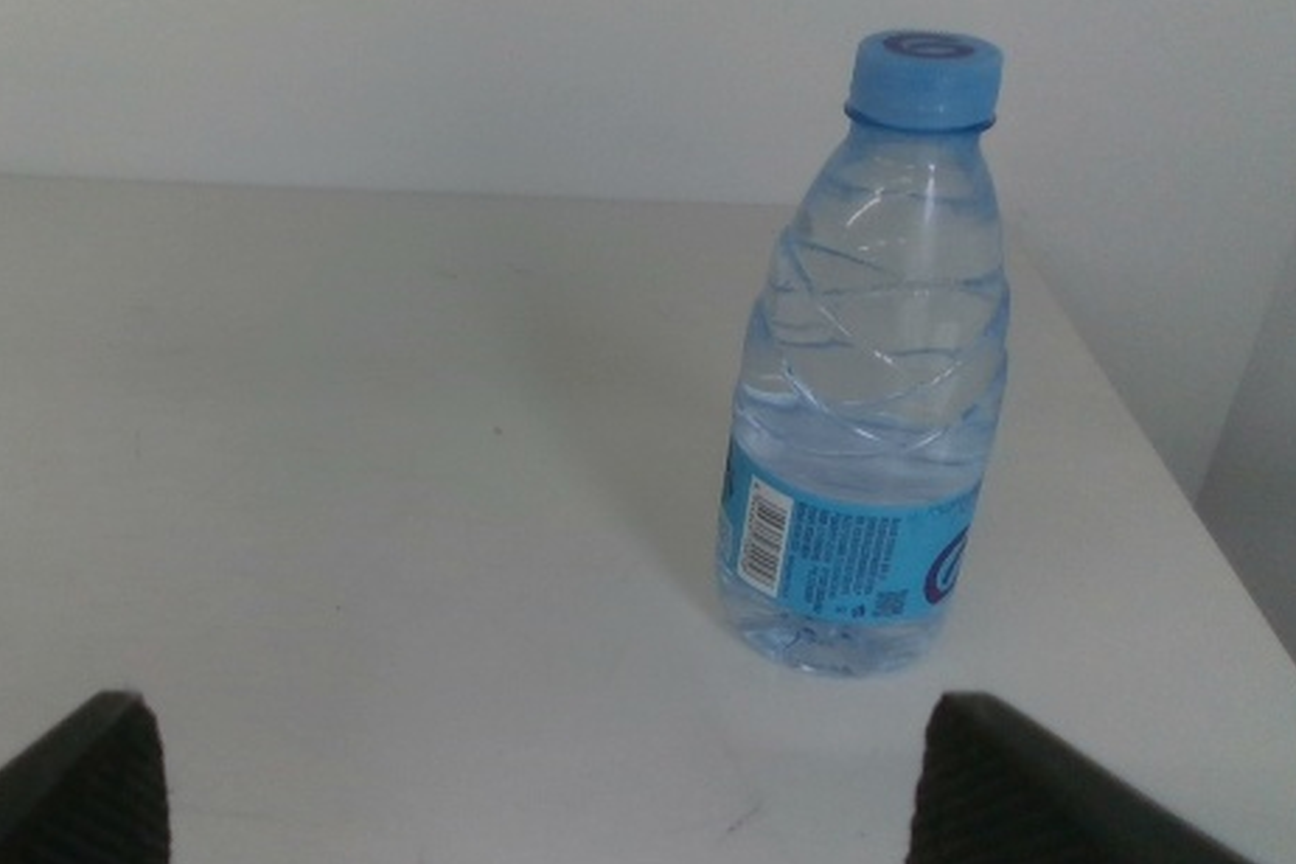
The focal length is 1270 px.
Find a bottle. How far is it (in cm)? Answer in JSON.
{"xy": [868, 385], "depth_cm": 30.0}
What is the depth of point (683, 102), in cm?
60.6
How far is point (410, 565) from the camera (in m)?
0.387
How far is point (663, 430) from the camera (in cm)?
45.4
